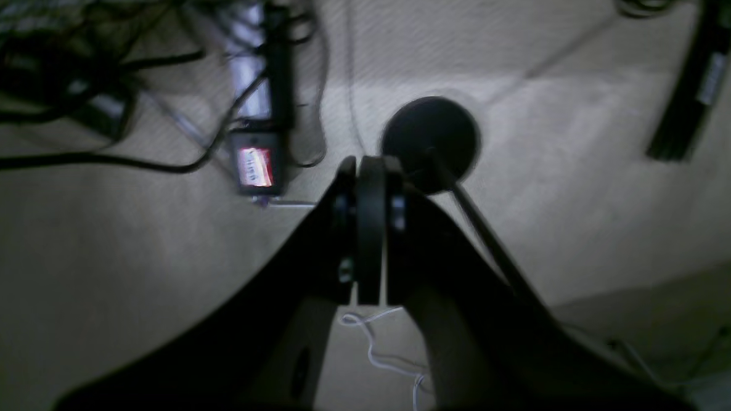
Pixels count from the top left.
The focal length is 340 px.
(1) Where along the depth axis is the spot at pixel (303, 146), counting from the camera? Measure in inches.
Solution: 28.2
(2) camera to the spot at pixel (240, 209) distance pls
Measure in inches.
Solution: 31.2
(3) Which lies at a shorter distance from the camera: the spot at pixel (217, 85) or the spot at pixel (322, 400)?
Solution: spot at pixel (217, 85)
(4) Say whether the spot at pixel (209, 240) sits closer to the lens than the spot at pixel (688, 265) does. (yes/no)
Solution: Yes
(5) Please tell me the depth of the spot at pixel (30, 317) as seen from the camera. Measure in inches.
Solution: 35.4
